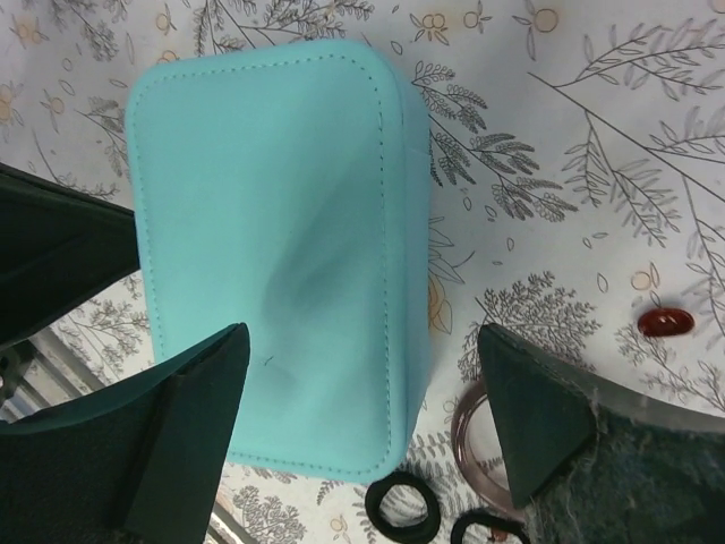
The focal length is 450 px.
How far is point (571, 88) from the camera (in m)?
0.167
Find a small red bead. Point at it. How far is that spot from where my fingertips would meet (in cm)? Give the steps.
Where the fingertips would meet: at (364, 332), depth ~ 14.9 cm
Small red bead: at (664, 324), depth ~ 17.3 cm
Forward = object depth - fingertip depth = 17.3 - 14.9 = 2.4 cm
Right of the fingertips ~ 11.8 cm
Down from the fingertips ~ 0.0 cm
Straight-line distance = sqrt(forward**2 + right**2 + down**2) = sqrt(2.4**2 + 11.8**2 + 0.0**2) = 12.0 cm
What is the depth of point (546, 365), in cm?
10.3
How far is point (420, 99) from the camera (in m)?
0.175
